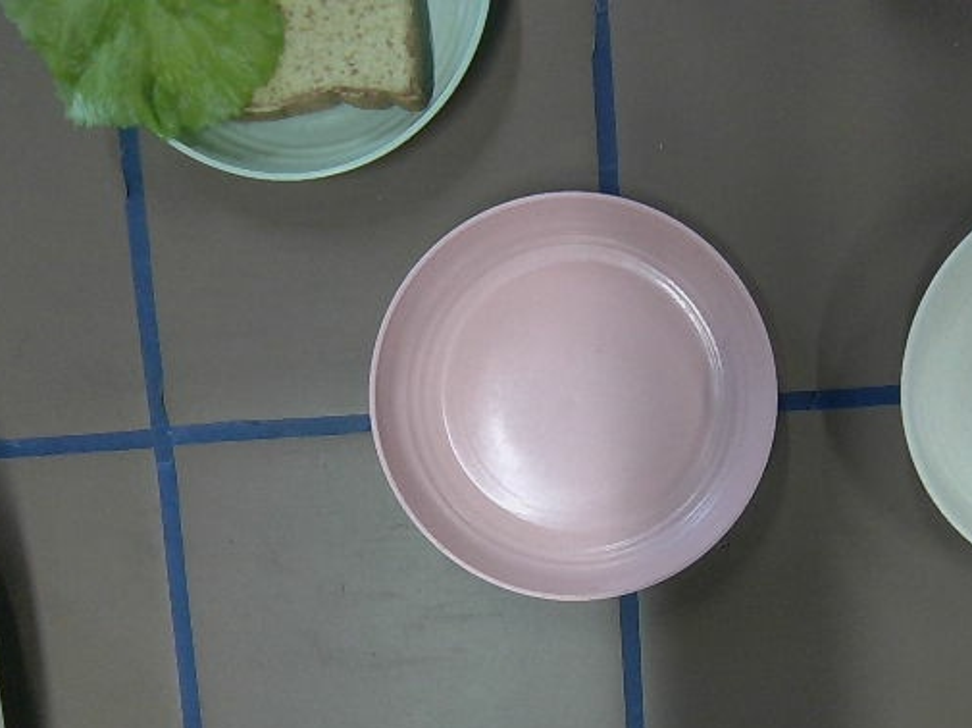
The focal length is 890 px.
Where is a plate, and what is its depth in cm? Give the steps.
Position in the image: (572, 384)
Edge pixels: (370, 395), (776, 395)
Size in pixels = 776 − 370 = 406 px
Real size ≈ 20.3 cm
Distance = focal length × real size / size in pixels = 890 × 20.3 / 406 = 44.5 cm
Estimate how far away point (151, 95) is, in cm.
42.5
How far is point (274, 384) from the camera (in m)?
0.471
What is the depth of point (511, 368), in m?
0.463
